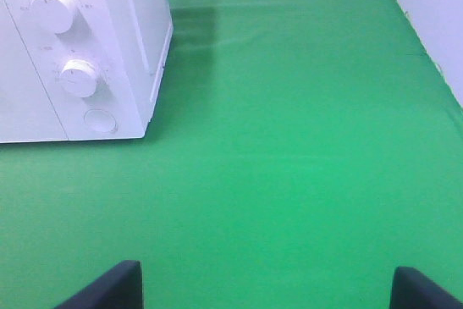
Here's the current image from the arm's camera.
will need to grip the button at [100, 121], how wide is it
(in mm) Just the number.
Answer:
35
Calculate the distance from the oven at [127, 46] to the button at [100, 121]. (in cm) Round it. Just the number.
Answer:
9
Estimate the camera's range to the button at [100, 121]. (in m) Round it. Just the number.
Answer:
0.50
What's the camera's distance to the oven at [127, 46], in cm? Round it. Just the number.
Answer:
47
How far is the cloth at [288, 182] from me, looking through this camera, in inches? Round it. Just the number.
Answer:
19
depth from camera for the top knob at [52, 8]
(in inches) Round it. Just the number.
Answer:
15
